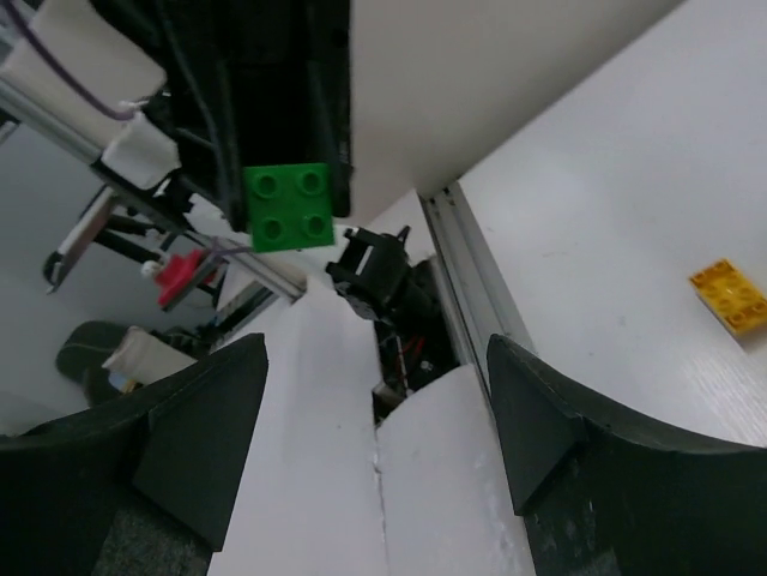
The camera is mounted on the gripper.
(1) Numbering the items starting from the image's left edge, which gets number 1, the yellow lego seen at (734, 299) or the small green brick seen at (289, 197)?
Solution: the small green brick
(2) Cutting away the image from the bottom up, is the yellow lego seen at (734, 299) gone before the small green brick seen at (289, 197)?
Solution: yes
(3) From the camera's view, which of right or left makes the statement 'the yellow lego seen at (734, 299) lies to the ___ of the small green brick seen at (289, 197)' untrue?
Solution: left
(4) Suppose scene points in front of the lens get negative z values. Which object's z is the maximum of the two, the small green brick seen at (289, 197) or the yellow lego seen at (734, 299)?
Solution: the small green brick
